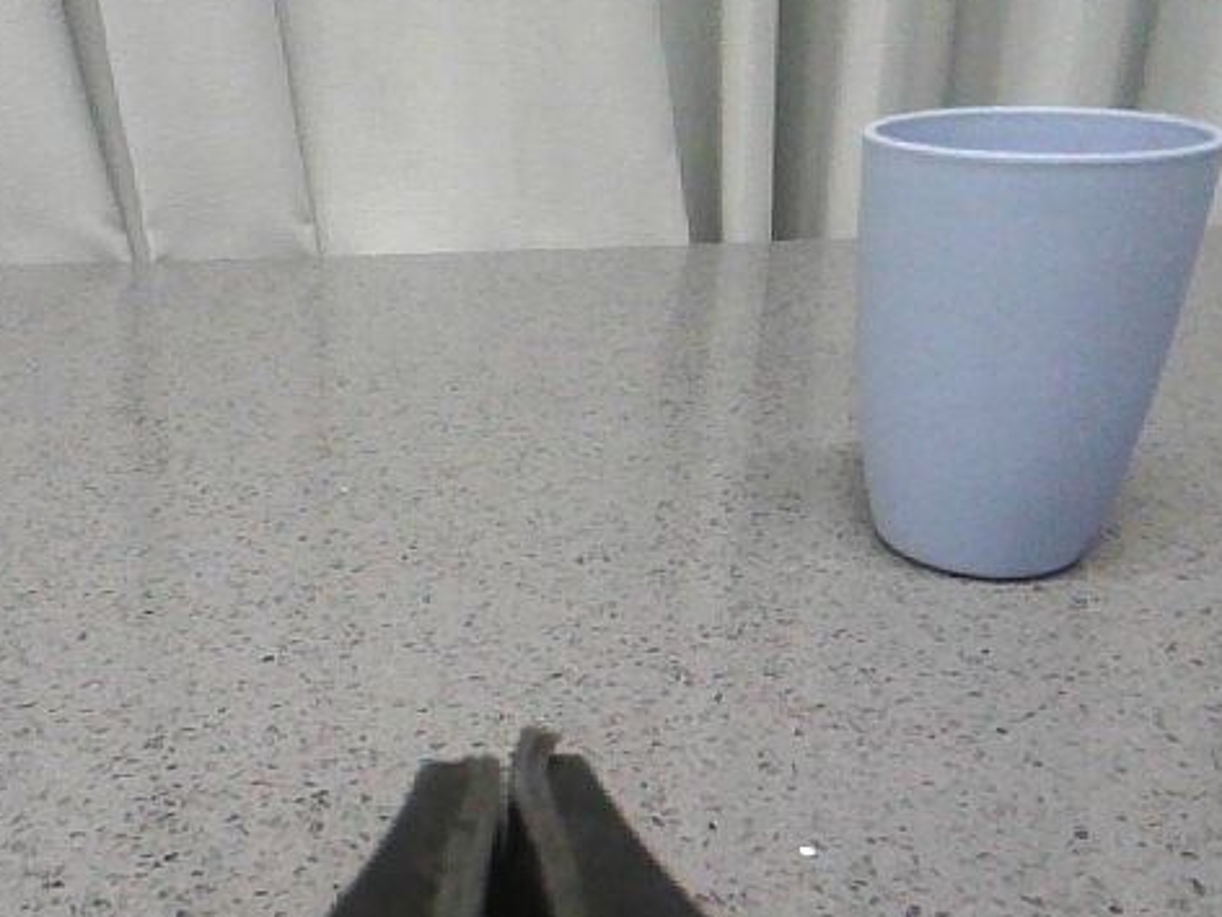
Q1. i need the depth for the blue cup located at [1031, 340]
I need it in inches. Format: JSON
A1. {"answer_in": 11.1}

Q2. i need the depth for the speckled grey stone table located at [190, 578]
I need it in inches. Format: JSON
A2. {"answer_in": 13.1}

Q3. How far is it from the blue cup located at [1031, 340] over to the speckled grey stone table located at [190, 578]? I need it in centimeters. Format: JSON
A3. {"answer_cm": 21.2}

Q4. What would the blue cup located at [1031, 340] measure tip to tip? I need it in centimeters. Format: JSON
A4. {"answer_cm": 12.1}

